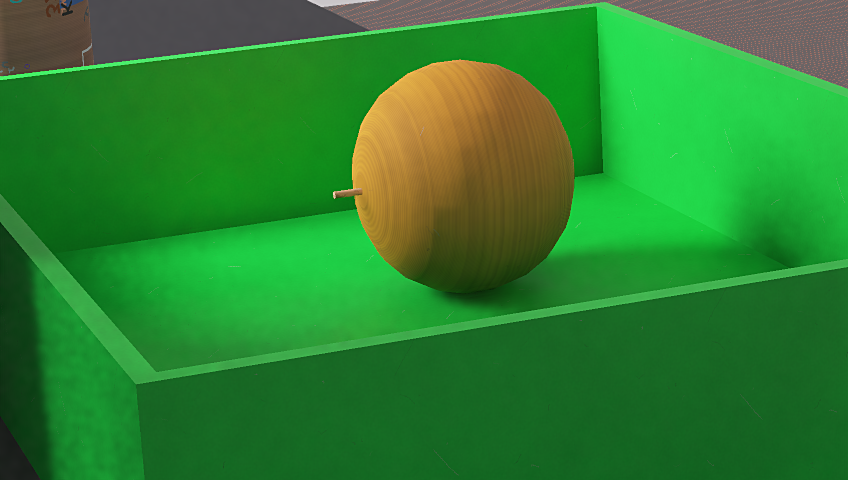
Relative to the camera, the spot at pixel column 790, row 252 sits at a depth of 92 cm.
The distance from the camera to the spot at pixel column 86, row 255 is 100 cm.
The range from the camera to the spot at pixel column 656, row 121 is 102 cm.
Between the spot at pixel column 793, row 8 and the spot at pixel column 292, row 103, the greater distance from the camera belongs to the spot at pixel column 793, row 8.
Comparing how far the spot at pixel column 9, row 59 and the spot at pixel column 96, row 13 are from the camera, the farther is the spot at pixel column 96, row 13.
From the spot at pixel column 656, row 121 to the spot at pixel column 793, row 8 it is 439 cm.
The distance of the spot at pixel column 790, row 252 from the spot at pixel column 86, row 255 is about 28 cm.
